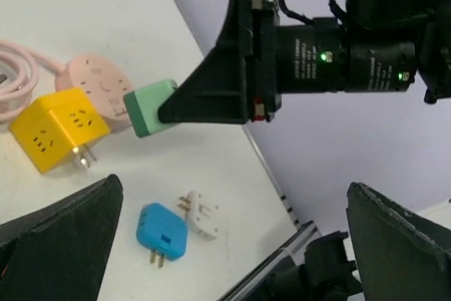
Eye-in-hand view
Is the sign of range_to(the pink round socket at <91, 73>) minus range_to(the green plug at <142, 101>) positive or negative?
positive
First claim: the green plug at <142, 101> is not nearer the camera than the pink round socket at <91, 73>. Second claim: the pink round socket at <91, 73> is not nearer the camera than the green plug at <142, 101>. Which is mistaken, the first claim or the second claim?
the first claim
If the green plug at <142, 101> swapped spots with whatever lies at the centre of the frame, would the green plug at <142, 101> head left or right?
right
